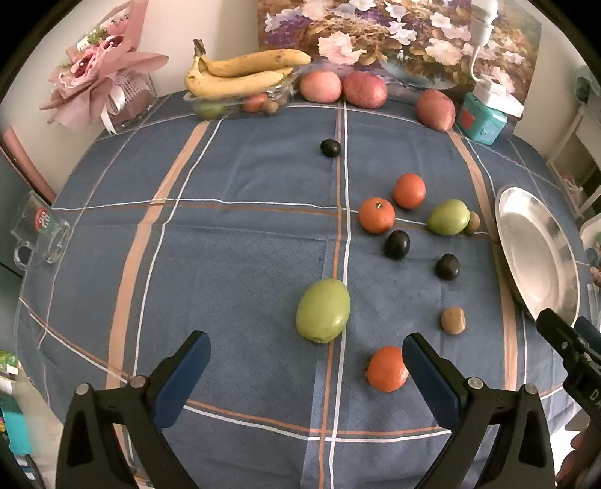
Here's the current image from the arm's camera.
Measuring x from the photo's centre, increasing to the right, is the teal box seen at (x=470, y=119)'s horizontal error negative or positive?

positive

If the camera pans steadily, which direction, left or right, keeps the teal box seen at (x=470, y=119) in view the longest?

right

